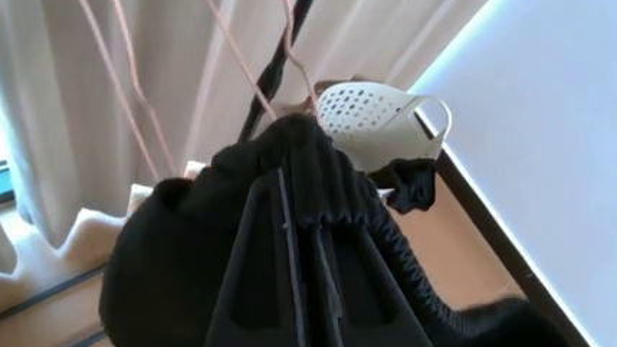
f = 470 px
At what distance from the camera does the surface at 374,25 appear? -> 1.27 m
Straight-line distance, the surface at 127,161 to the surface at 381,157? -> 0.87 m
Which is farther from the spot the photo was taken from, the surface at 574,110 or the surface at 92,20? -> the surface at 574,110
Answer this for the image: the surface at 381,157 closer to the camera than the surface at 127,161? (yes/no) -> no
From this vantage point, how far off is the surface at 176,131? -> 1.12 m
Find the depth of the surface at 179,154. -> 1.21 m
